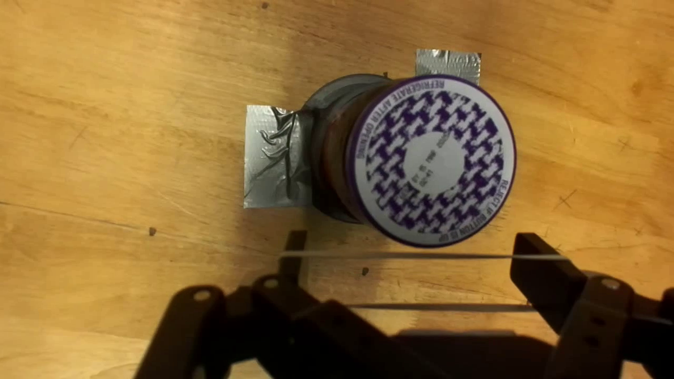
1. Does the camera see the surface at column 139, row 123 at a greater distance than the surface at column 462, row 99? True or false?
true
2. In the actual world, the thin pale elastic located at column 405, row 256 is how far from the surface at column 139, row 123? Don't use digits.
twenty-one centimetres
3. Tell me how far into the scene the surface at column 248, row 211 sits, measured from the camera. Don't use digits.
twenty-seven centimetres
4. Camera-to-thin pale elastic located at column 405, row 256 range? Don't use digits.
twenty-nine centimetres
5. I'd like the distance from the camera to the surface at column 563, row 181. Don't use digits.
thirty centimetres
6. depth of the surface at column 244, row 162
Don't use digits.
twenty-seven centimetres
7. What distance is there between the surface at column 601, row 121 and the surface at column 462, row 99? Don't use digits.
twenty-one centimetres
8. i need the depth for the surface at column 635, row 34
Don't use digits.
twenty-nine centimetres
